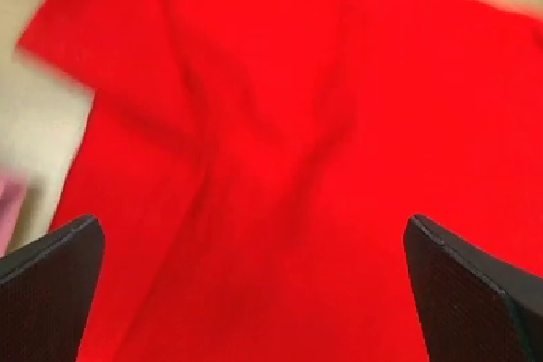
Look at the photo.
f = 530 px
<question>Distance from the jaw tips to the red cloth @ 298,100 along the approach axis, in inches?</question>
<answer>roughly 6.0 in</answer>
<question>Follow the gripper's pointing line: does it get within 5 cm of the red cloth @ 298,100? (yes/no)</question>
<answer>no</answer>
